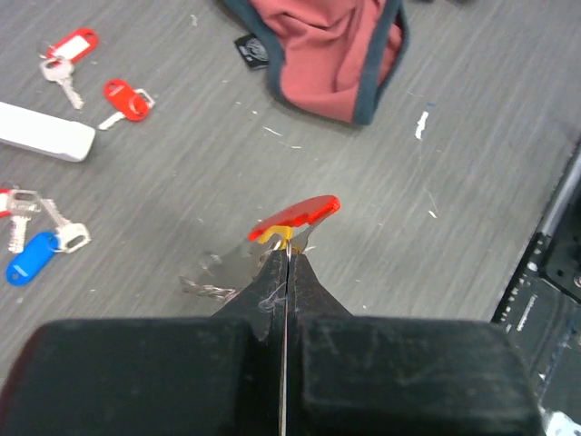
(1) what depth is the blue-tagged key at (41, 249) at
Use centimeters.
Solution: It's about 28.2 cm away.
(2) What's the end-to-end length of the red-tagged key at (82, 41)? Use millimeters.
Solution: Around 39 mm long.
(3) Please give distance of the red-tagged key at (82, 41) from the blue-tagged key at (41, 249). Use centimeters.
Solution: 19.1 cm or so.
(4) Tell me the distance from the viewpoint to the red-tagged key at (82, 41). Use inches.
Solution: Its depth is about 12.7 in.
